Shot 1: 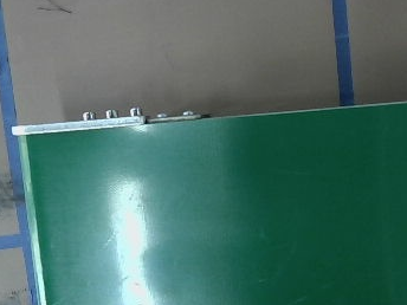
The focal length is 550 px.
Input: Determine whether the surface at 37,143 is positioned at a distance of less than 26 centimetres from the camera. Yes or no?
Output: No
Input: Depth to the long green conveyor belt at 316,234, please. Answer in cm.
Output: 32.5 centimetres
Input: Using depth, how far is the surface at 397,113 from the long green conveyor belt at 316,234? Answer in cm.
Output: 8.6 centimetres
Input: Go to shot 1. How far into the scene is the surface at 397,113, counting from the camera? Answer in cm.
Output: 31.7 centimetres
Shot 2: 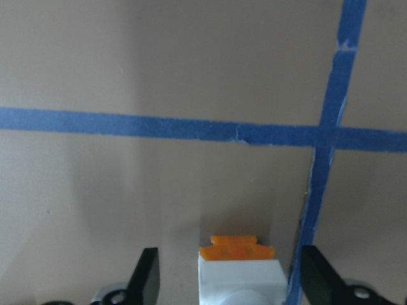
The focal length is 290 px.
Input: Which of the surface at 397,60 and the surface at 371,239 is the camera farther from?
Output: The surface at 371,239
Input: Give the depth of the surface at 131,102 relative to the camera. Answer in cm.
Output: 12.9 centimetres
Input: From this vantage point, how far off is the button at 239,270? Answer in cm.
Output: 12.8 centimetres
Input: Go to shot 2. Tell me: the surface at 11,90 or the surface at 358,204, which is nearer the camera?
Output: The surface at 11,90
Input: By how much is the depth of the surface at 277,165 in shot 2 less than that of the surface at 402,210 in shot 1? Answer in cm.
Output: 17.9 centimetres
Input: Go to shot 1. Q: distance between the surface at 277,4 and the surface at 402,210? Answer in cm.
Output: 16.6 centimetres
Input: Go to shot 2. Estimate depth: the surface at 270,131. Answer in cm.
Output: 13.6 centimetres
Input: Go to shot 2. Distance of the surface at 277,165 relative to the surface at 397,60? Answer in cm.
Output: 6.9 centimetres
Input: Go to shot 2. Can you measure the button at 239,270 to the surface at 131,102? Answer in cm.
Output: 8.7 centimetres
